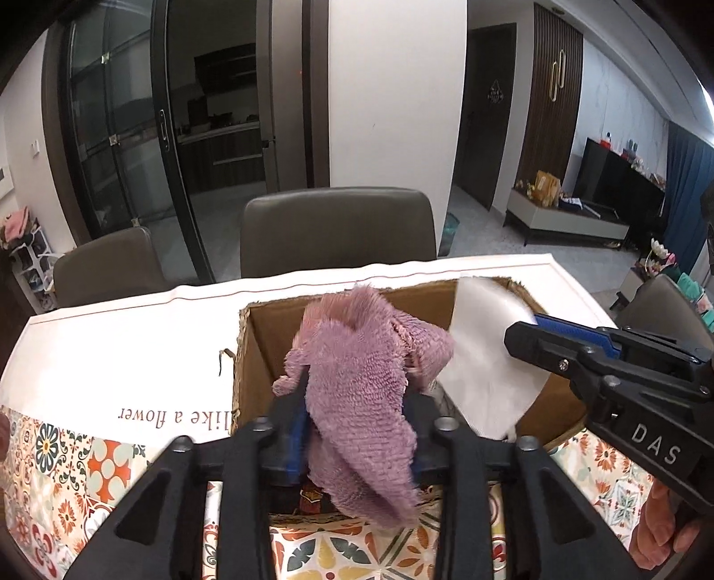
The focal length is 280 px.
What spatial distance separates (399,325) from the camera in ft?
0.364

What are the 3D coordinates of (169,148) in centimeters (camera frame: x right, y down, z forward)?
(-84.5, -71.2, 89.8)

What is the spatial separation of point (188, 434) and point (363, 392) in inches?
11.00

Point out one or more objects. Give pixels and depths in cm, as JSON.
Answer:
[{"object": "purple fuzzy cloth", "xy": [357, 393], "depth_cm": 8.2}, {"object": "white cloth", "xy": [487, 366], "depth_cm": 13.8}, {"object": "open cardboard box", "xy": [263, 339], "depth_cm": 20.7}]

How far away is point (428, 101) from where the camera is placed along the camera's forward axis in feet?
2.937

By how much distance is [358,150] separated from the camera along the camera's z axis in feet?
3.378

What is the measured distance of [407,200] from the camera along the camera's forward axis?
0.481 m

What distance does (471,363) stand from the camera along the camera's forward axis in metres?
0.143

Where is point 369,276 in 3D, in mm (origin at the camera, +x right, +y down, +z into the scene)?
(26, -44, 448)

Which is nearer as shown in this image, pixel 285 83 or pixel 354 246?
pixel 354 246

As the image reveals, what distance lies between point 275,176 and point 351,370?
1445 mm

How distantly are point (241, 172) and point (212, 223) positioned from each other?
2.886 ft

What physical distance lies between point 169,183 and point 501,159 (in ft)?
8.749

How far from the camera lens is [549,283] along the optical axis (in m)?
0.457

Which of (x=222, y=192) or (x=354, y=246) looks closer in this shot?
(x=354, y=246)

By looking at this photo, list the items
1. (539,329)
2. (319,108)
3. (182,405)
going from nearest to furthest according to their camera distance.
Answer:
(539,329), (182,405), (319,108)

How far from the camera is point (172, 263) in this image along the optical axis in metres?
1.368

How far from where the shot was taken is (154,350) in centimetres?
32.8
